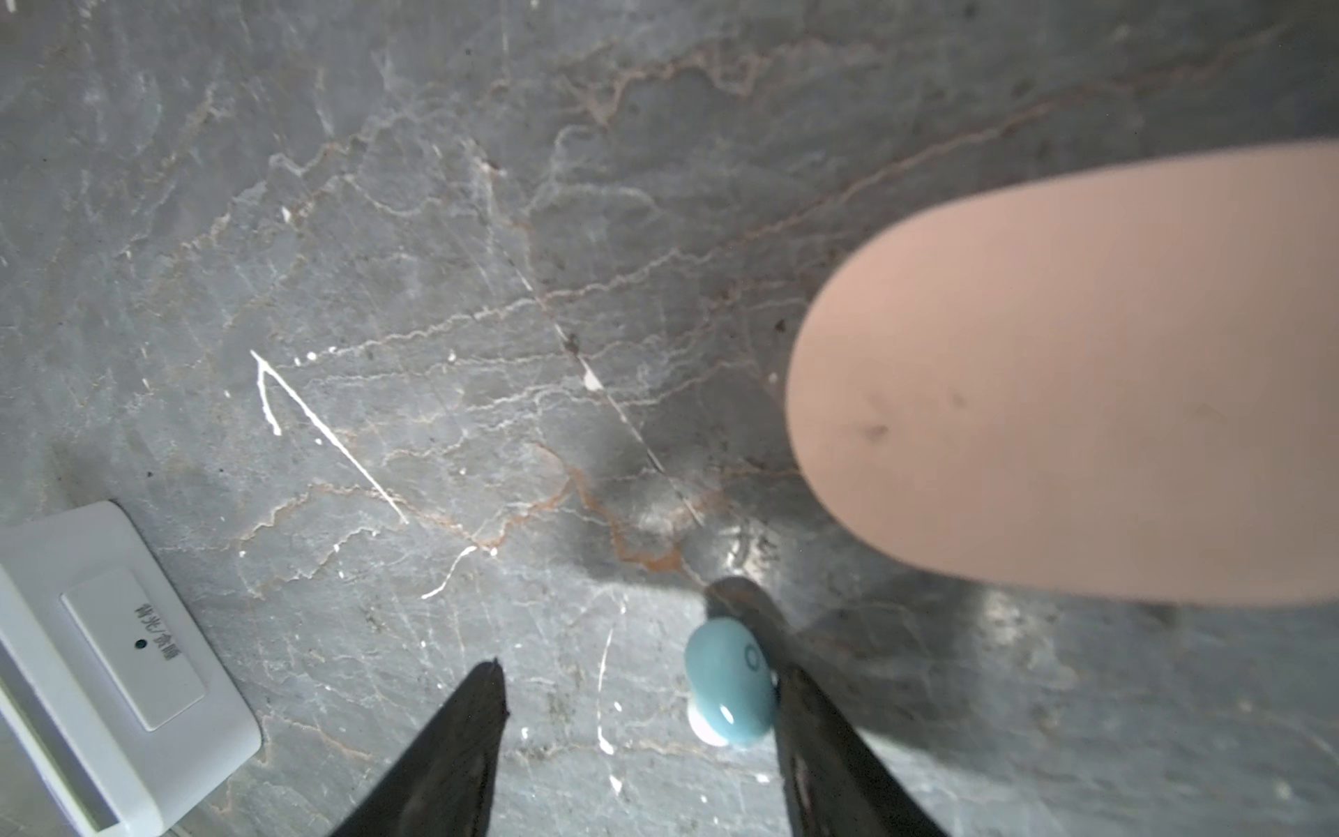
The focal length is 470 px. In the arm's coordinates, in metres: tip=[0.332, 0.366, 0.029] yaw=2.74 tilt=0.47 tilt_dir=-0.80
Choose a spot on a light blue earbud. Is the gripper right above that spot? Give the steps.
Light blue earbud: at (732, 704)
Going straight down, the gripper lands at: (664, 635)
Error right in the image ≈ 0.018 m
Error up in the image ≈ 0.000 m
Image right, in the arm's axes = (cos(yaw), sin(yaw)) = (cos(2.74), sin(2.74)) = (-0.920, 0.391)
Image up, in the arm's axes = (-sin(yaw), cos(yaw)) = (-0.391, -0.920)
Move = error right × image right + error up × image up = 0.018 × (-0.920, 0.391) + 0.000 × (-0.391, -0.920) = (-0.017, 0.007) m
Target = tip + move = (0.332, 0.366) + (-0.017, 0.007) = (0.315, 0.373) m
Distance to move = √((-0.017)² + 0.007²) = 0.018 m
Lined up (within 0.02 m)? 0.018 < 0.02, so yes
